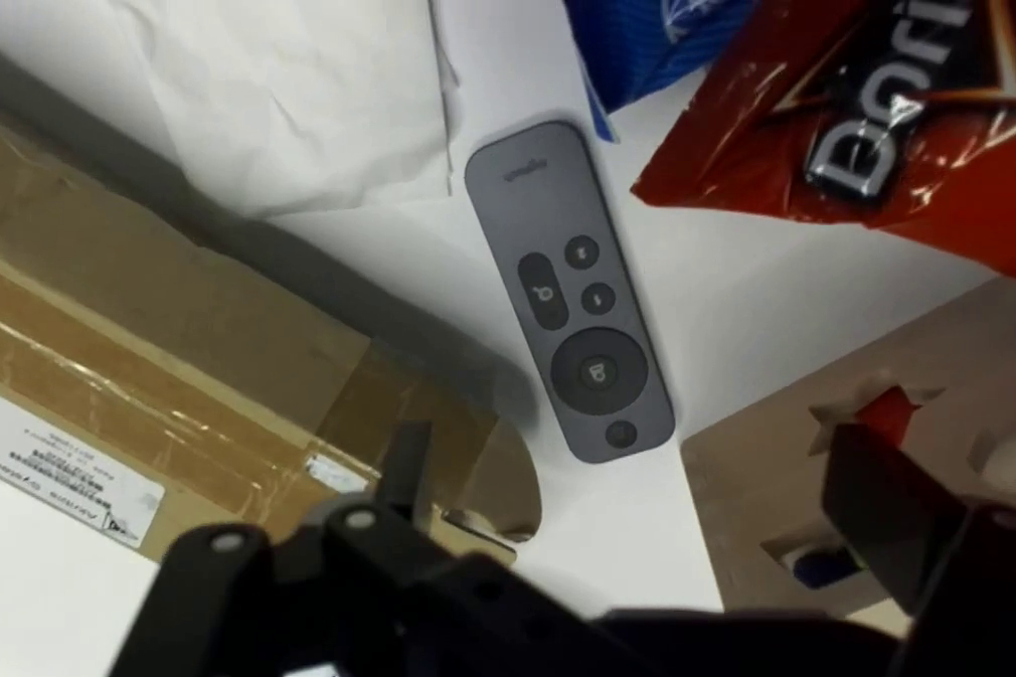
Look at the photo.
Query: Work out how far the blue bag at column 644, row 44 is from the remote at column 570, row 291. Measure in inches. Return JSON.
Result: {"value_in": 4.1}
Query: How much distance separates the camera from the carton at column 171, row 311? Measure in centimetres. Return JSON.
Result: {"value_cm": 23.6}
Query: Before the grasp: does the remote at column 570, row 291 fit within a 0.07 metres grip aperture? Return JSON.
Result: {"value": true}
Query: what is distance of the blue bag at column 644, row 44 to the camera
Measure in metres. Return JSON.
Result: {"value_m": 0.204}
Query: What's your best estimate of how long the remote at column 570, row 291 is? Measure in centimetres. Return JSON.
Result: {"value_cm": 13.9}
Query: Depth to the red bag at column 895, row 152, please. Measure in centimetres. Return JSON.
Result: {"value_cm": 19.4}
